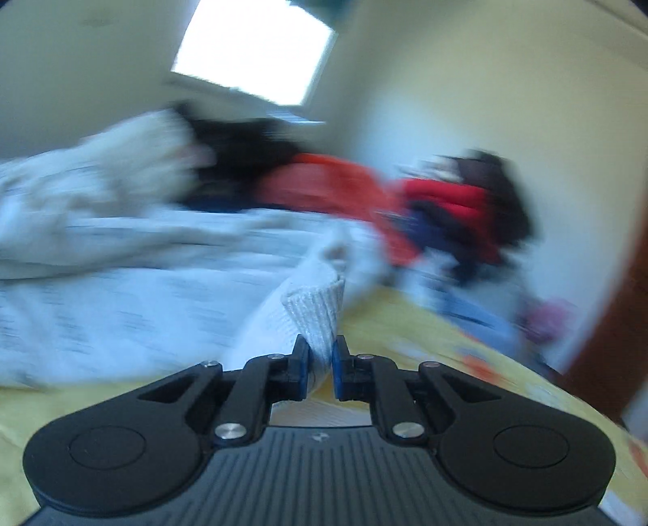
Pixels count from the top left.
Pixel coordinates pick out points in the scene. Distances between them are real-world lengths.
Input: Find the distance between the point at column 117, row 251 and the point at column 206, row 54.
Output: 5.9 feet
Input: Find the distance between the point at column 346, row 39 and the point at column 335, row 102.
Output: 2.0 feet
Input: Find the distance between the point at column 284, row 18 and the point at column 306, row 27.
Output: 0.7 feet
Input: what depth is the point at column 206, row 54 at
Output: 4.6 feet
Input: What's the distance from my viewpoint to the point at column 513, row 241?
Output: 5.1 feet
